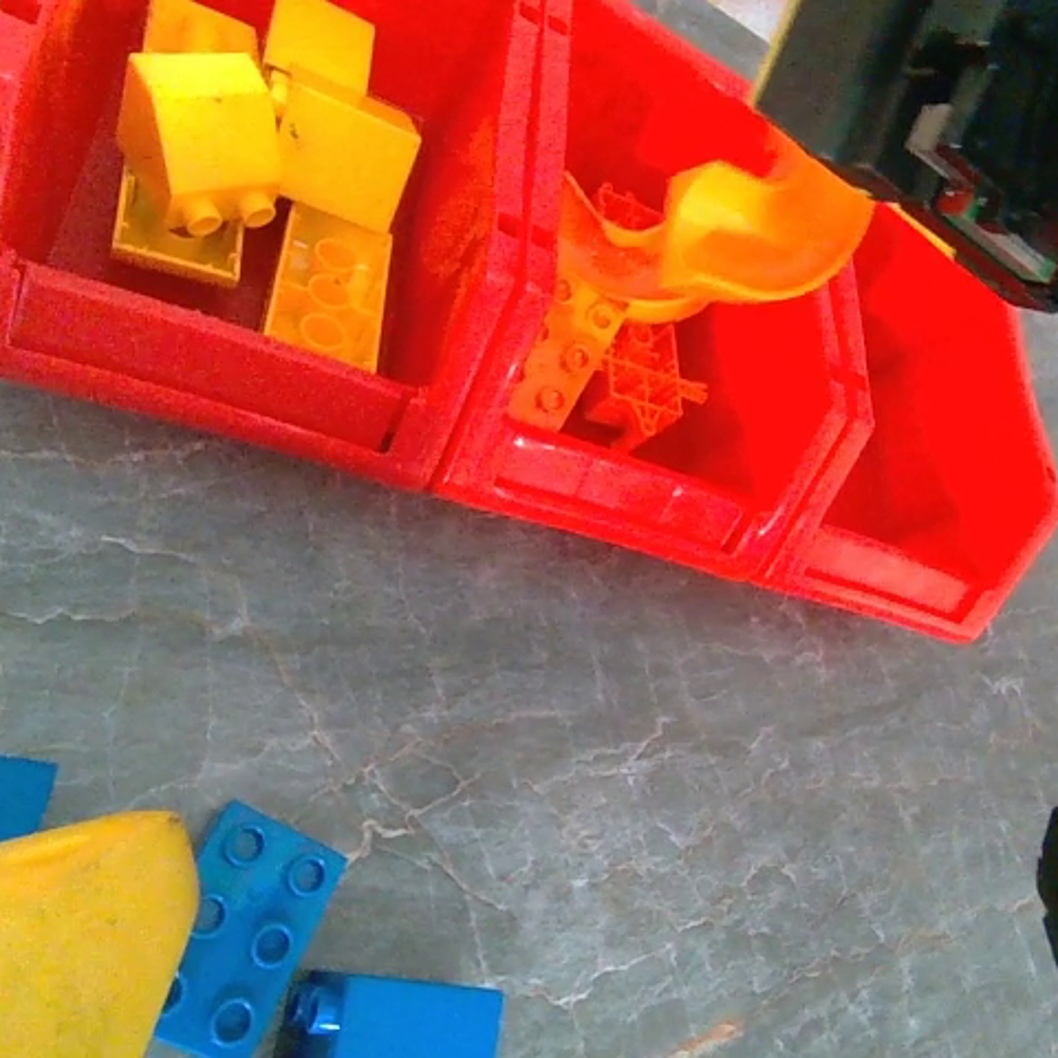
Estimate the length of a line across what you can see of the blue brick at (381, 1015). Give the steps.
Physical span ≈ 4.9 cm
Edges: (287, 1015), (501, 1015)
Span in the image = 501 - 287 = 214 px
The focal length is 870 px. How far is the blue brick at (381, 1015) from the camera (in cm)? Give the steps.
Distance from the camera = focal length · physical span / span in the image = 870 · 4.9 / 214 = 19.9 cm
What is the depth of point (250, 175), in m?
0.232
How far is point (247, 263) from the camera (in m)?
0.262
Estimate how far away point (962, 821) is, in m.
0.363
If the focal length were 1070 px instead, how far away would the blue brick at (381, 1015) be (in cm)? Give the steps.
Distance from the camera = focal length · physical span / span in the image = 1070 · 4.9 / 214 = 24.5 cm
